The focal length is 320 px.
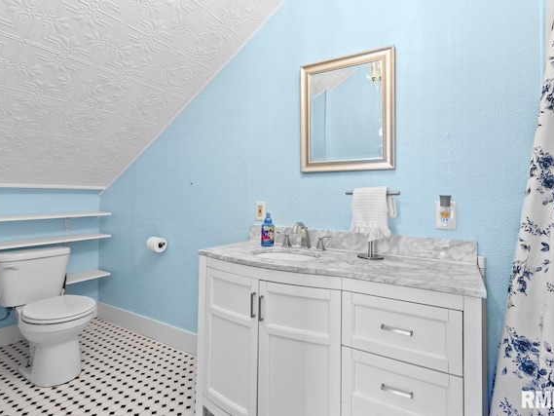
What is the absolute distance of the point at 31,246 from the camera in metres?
2.42

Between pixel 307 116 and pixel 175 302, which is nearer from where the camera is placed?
pixel 307 116

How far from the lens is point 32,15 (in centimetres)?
141

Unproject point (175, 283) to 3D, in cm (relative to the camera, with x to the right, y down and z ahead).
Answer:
(-74, 56, 234)

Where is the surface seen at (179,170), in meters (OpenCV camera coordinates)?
(-0.71, -0.27, 2.33)

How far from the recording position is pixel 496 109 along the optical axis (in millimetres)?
1306

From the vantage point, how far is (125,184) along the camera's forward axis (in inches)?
105

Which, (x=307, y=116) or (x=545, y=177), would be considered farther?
(x=307, y=116)

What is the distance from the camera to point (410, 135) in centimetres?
150

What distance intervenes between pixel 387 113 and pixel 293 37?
29.7 inches

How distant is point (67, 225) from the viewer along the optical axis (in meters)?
2.64

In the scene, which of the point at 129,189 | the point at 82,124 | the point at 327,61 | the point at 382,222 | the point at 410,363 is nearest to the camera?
the point at 410,363

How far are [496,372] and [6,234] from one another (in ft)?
10.0

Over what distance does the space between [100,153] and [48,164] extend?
13.2 inches

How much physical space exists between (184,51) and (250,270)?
4.53ft

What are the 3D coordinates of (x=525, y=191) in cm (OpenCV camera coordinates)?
(97, -6, 121)

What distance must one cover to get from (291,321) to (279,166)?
0.95 metres

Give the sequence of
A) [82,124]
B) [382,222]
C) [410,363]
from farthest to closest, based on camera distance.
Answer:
[82,124]
[382,222]
[410,363]

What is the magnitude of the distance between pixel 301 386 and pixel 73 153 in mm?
2115

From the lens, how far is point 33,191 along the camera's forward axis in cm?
246

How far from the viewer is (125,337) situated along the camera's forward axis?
250 cm

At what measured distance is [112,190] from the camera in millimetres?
2760
